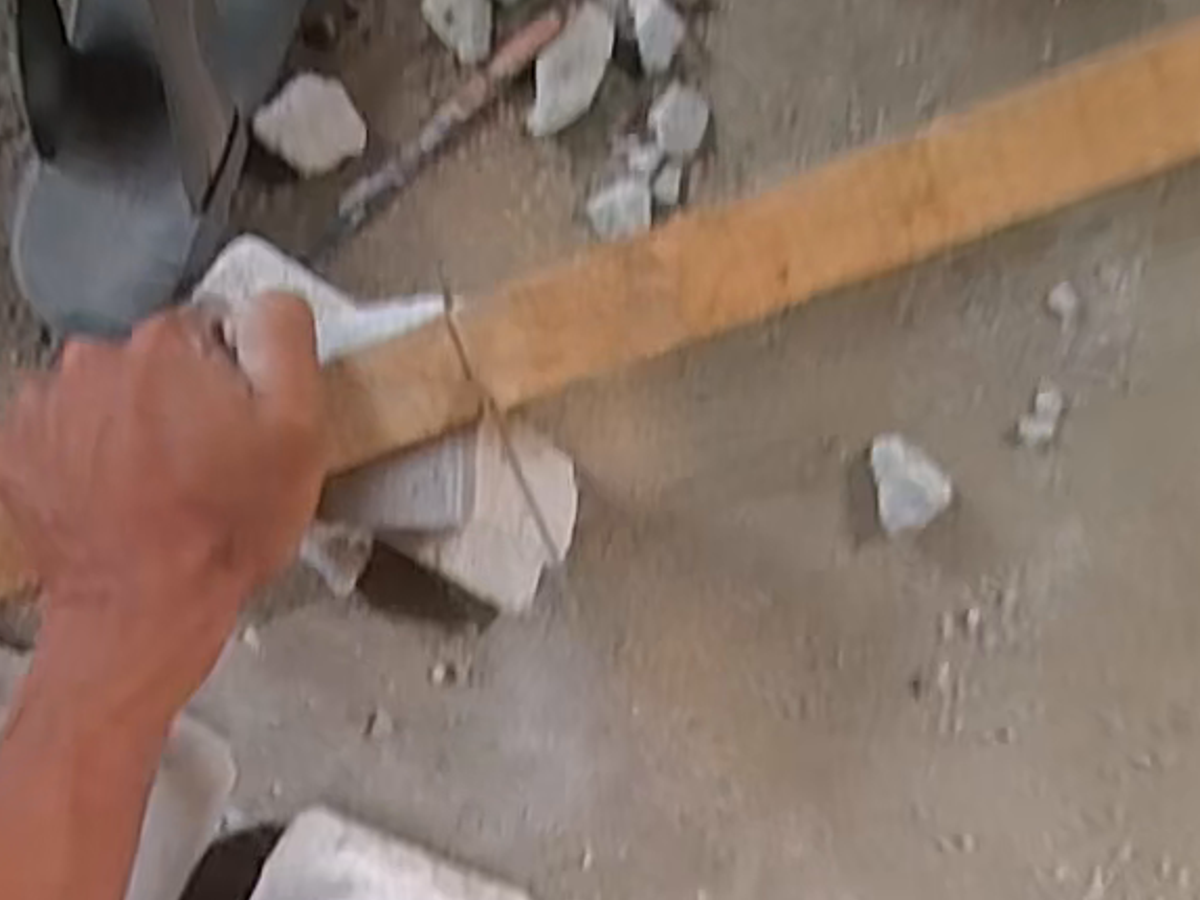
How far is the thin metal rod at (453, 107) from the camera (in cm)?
53.9
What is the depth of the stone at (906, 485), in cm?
54.1
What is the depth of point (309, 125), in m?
0.53
